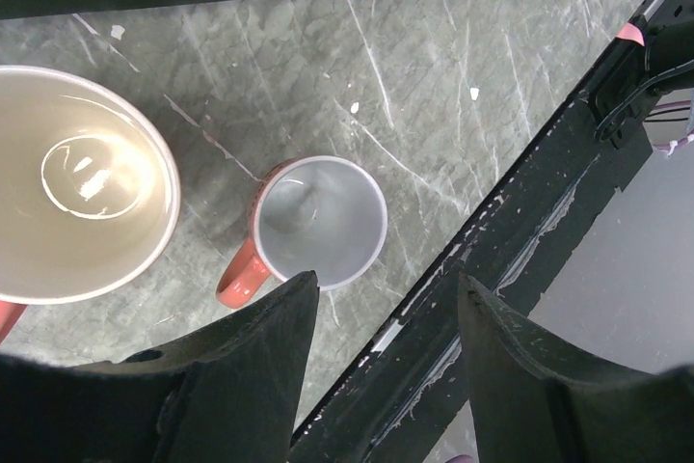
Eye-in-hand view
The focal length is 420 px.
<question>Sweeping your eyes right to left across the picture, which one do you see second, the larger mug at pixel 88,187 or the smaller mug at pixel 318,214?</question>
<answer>The larger mug</answer>
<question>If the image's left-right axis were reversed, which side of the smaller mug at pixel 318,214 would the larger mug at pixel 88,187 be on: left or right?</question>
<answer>Right</answer>
